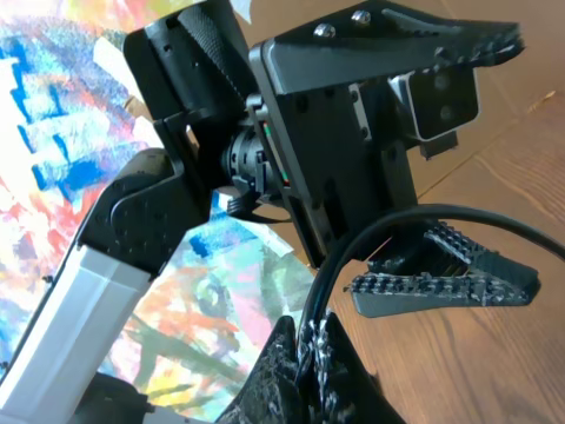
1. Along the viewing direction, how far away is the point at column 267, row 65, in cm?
13.8
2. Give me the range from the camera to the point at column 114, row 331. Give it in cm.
27.0
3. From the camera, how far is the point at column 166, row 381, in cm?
116.4
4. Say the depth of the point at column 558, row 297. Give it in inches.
19.9
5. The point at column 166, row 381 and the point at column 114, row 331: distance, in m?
1.017
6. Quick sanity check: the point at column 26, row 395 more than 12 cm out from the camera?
yes
